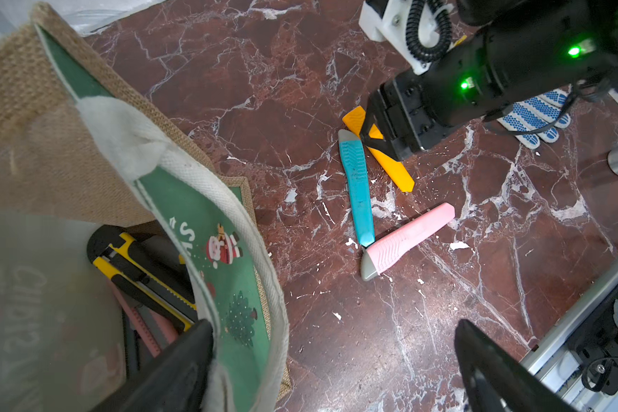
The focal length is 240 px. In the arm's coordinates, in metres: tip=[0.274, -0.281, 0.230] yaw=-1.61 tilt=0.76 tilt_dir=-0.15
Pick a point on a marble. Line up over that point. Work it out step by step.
Marble: pixel (258, 62)
Where the gripper would land: (317, 291)
Error right in the image ≈ -0.098 m
Error up in the image ≈ 0.315 m
Image right, in the arm's axes = (cos(yaw), sin(yaw)) = (cos(-1.61), sin(-1.61)) = (-0.039, -0.999)
Image up, in the arm's axes = (-sin(yaw), cos(yaw)) = (0.999, -0.039)
Move = error right * image right + error up * image up = -0.098 * (-0.039, -0.999) + 0.315 * (0.999, -0.039) = (0.319, 0.086) m
Goal = tip + move = (0.274, -0.281) + (0.319, 0.086) = (0.593, -0.195) m
Distance to move = sqrt(0.319^2 + 0.086^2) = 0.330 m
Lined up before moving (within 0.02 m)? 0.330 >= 0.02, so no
